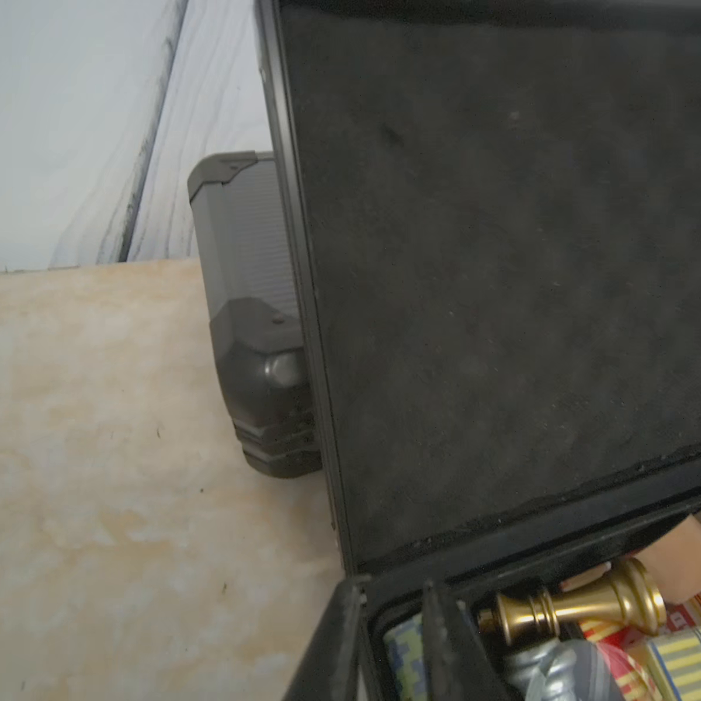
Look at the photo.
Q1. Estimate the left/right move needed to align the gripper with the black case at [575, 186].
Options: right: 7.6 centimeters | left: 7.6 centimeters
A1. right: 7.6 centimeters

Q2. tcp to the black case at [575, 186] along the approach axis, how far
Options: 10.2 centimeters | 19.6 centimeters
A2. 10.2 centimeters

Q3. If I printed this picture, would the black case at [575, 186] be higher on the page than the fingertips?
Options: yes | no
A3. yes

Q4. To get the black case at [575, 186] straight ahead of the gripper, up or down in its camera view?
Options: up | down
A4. up

